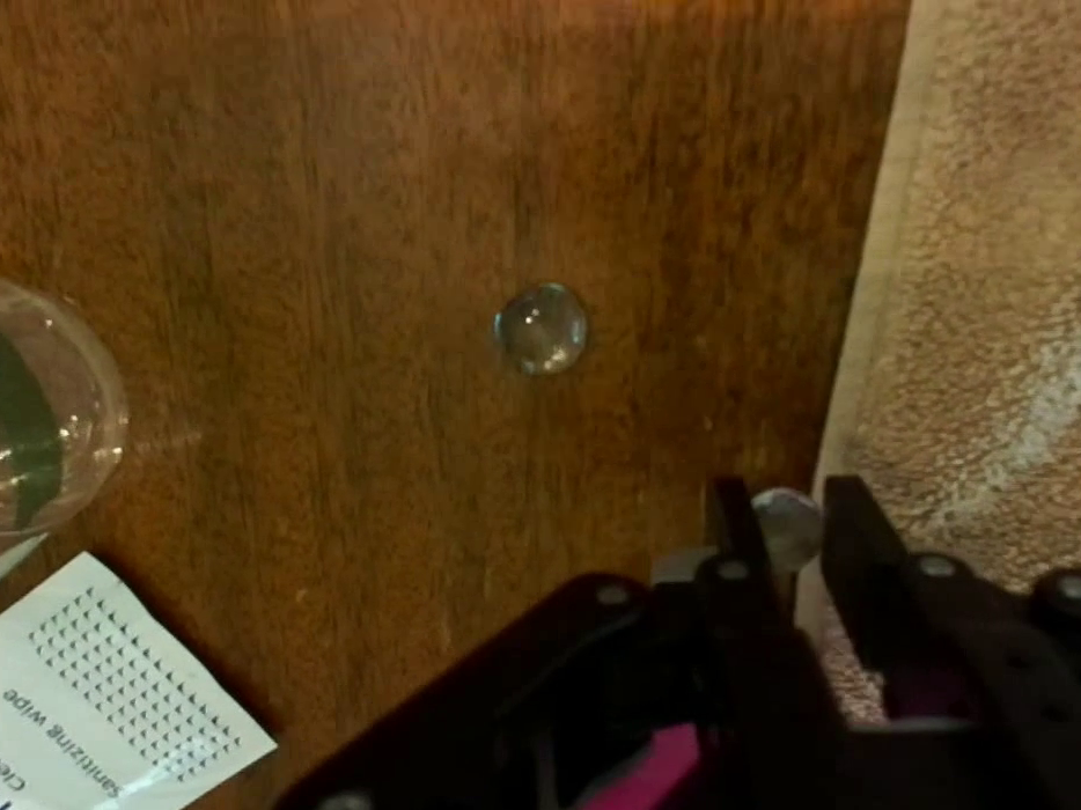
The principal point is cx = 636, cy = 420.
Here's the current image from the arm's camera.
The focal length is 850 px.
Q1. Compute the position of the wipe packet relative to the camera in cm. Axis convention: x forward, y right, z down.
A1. (20.5, -13.7, 7.3)

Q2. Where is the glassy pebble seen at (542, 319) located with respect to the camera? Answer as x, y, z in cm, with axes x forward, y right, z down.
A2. (18.0, -2.0, -2.2)

